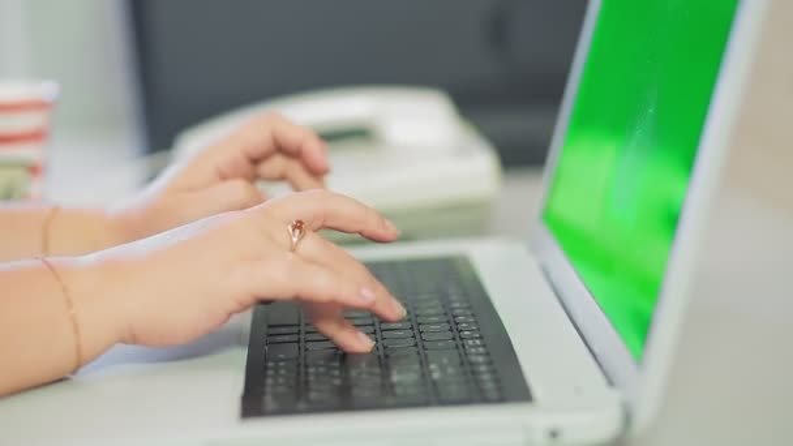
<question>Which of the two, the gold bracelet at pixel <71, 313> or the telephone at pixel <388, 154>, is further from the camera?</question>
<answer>telephone</answer>
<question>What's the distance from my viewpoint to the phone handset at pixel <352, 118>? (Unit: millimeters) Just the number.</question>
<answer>945</answer>
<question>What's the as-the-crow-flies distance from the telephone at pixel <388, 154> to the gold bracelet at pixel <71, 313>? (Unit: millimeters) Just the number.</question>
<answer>349</answer>
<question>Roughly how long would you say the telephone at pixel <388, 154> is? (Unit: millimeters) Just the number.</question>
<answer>203</answer>
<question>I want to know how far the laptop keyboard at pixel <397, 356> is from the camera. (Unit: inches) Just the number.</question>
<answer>23.3</answer>
